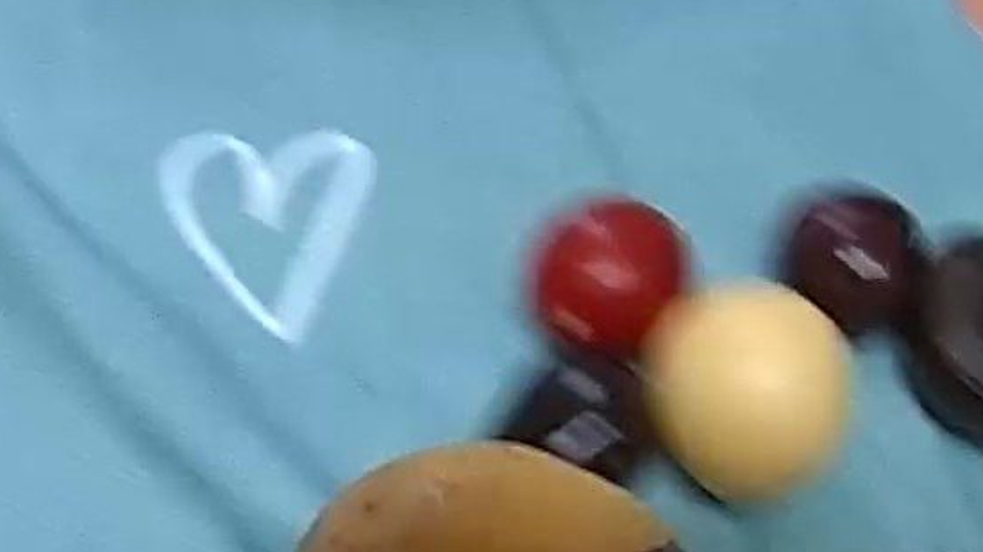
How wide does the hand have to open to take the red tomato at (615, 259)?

0.026 meters

